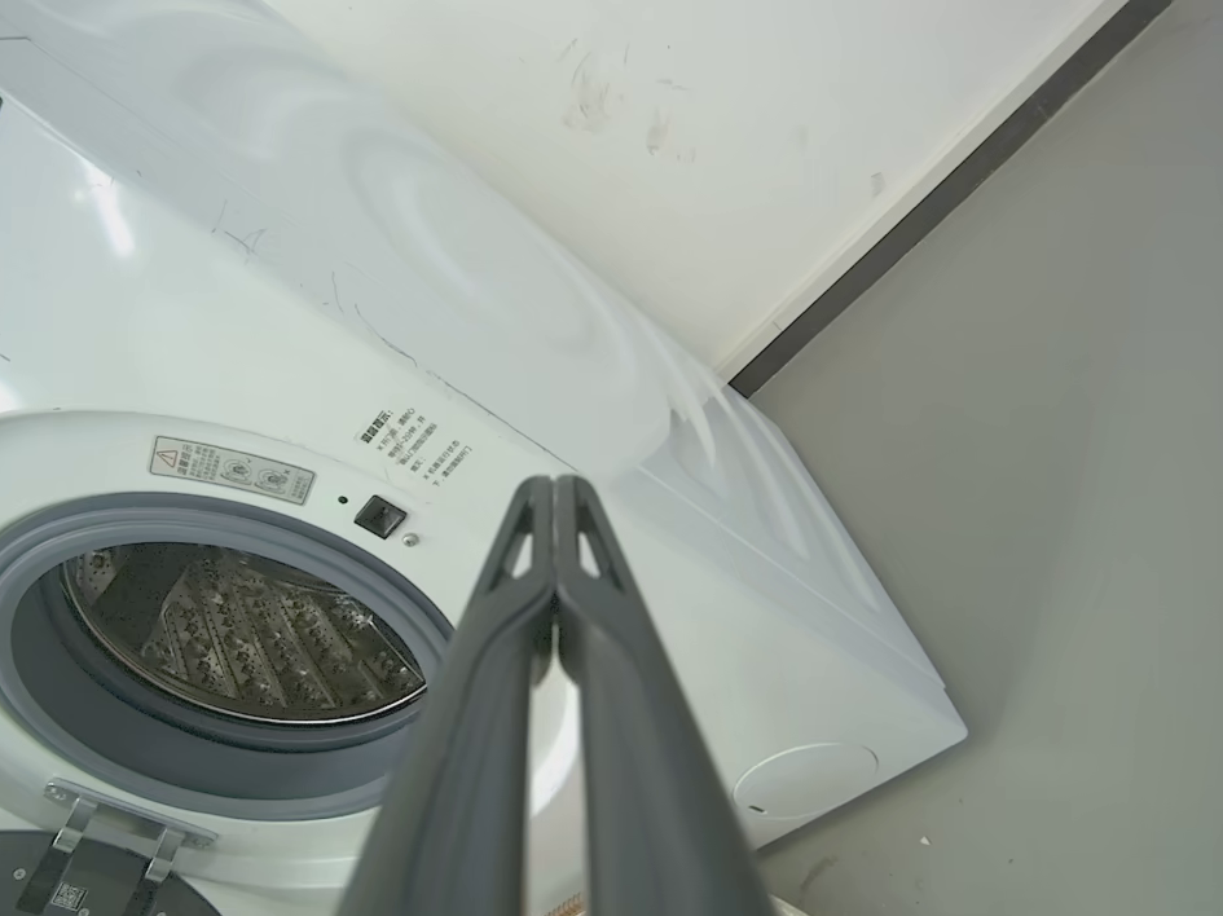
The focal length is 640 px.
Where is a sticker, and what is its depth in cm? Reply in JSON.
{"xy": [190, 461], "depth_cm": 33.8}
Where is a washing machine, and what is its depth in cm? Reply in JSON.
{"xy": [167, 360], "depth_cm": 28.4}
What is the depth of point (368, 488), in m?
0.351
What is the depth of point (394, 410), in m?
0.302
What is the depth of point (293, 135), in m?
0.392
